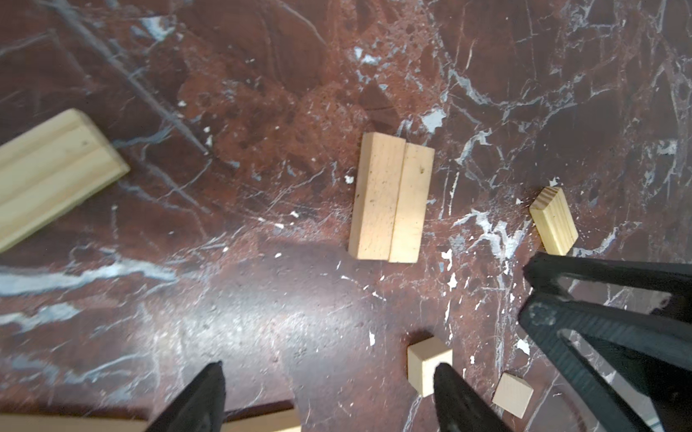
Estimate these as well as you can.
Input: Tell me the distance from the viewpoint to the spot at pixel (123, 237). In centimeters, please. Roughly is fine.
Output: 14
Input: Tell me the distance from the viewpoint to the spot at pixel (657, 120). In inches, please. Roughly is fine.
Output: 14
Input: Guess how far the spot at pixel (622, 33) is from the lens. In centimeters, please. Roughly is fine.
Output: 30
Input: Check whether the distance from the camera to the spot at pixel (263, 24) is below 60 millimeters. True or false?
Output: false
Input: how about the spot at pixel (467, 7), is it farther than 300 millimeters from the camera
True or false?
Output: false
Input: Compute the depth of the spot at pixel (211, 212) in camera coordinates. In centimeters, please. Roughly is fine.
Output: 15
